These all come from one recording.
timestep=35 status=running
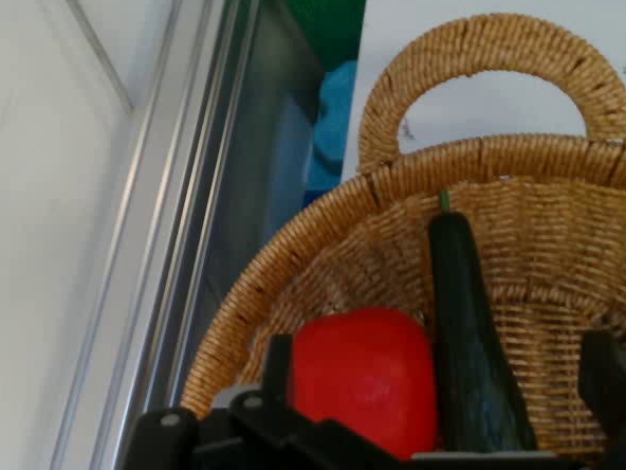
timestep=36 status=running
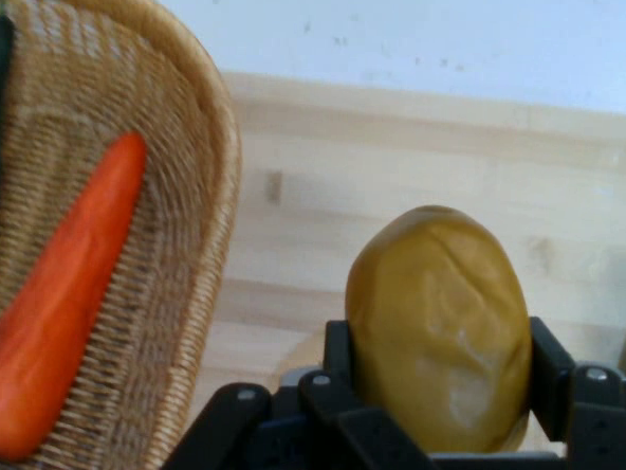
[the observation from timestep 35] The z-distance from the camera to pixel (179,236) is 46.7 centimeters.
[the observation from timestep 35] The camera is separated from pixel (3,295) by 40.9 centimeters.
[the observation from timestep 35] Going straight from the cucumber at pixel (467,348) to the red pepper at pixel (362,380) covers 4.5 centimeters.
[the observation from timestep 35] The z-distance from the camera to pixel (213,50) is 51.8 centimeters.
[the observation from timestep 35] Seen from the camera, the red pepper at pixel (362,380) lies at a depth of 24.8 centimeters.
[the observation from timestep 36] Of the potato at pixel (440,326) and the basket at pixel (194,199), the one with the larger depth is the basket.
